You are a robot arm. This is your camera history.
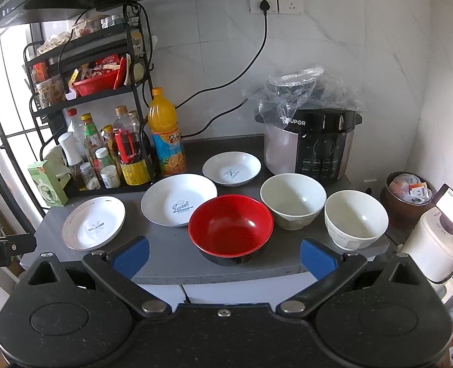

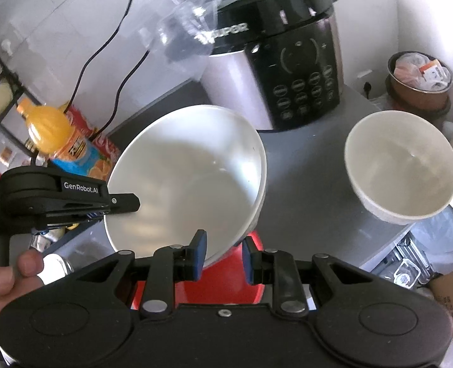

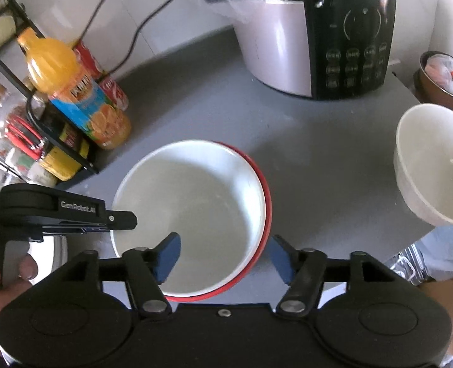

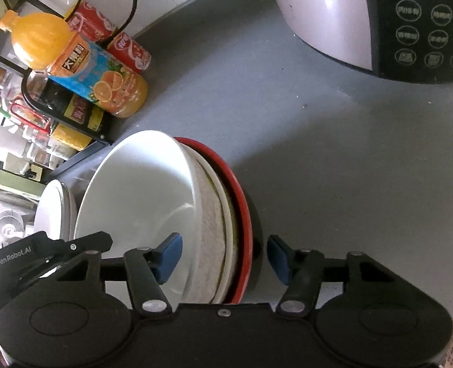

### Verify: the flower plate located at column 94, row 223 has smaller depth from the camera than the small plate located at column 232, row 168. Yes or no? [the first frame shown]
Yes.

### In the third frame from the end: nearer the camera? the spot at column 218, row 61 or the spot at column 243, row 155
The spot at column 243, row 155.

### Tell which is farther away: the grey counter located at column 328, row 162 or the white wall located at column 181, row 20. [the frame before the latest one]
The white wall.

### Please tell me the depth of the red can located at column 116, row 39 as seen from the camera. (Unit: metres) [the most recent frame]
0.331 m.

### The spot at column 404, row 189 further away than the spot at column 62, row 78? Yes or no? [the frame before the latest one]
No.

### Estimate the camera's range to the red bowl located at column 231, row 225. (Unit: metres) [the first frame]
0.534 m.

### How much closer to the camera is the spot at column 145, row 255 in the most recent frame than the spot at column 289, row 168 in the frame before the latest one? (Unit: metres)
0.216 m.

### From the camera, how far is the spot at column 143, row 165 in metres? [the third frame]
0.216 m.

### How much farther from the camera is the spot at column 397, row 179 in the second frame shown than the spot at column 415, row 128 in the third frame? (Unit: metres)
0.053 m.

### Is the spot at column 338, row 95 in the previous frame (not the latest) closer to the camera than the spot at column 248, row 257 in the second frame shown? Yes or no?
No.

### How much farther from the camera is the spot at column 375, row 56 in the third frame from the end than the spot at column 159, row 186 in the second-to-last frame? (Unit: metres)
0.438 m.

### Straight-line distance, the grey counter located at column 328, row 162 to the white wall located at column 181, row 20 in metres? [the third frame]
0.410 m.

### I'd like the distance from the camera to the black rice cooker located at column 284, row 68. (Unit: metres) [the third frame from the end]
0.267 m.

